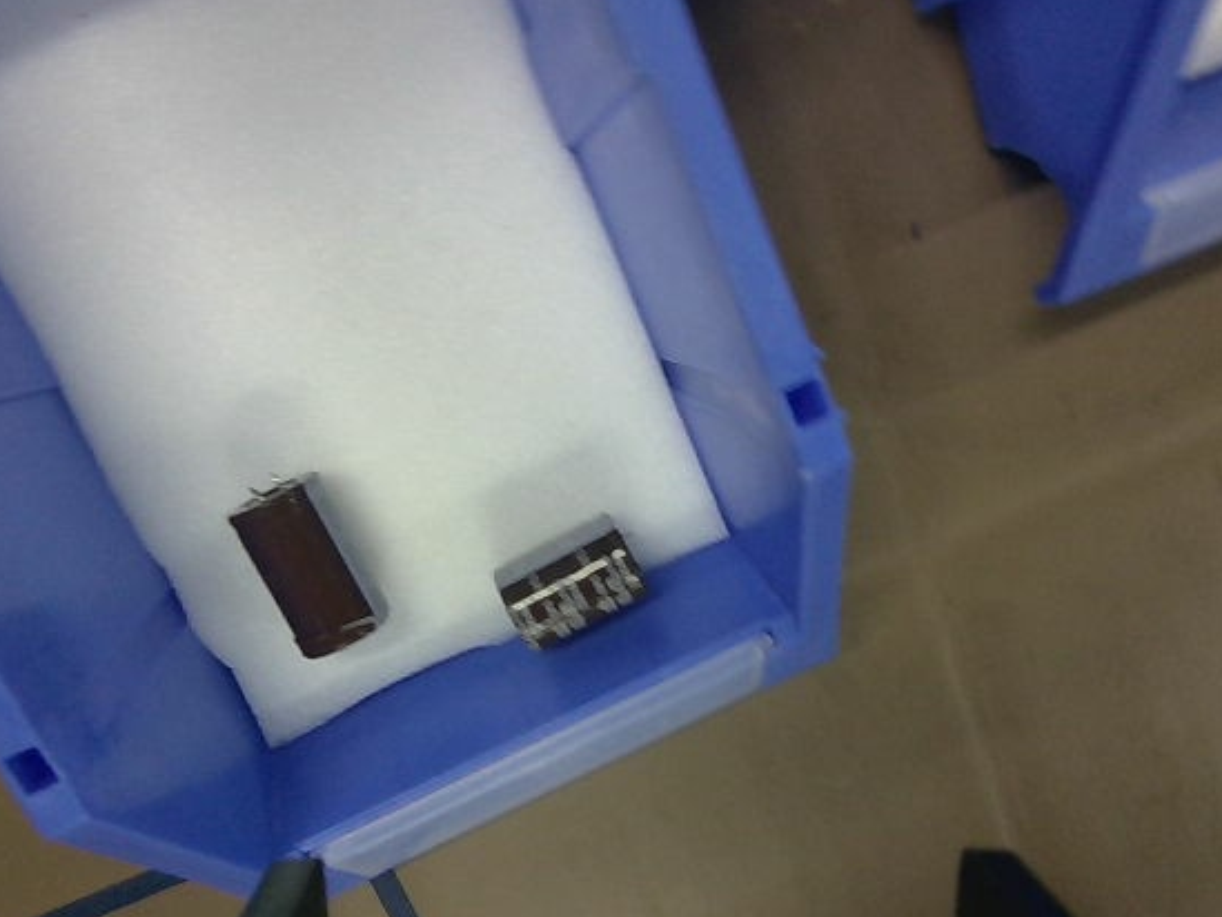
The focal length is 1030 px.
**What is the distance between the camera and the dark capacitor at (321,597)?
Options: 16.3 centimeters | 32.5 centimeters**
32.5 centimeters

**Planning a pinch grasp on the dark capacitor at (321,597): how wide is it?
Options: 5.1 centimeters | 2.5 centimeters**
2.5 centimeters

**Length of the dark capacitor at (321,597)?
Options: 3.5 centimeters | 8.6 centimeters | 2.3 centimeters | 5.5 centimeters**
5.5 centimeters

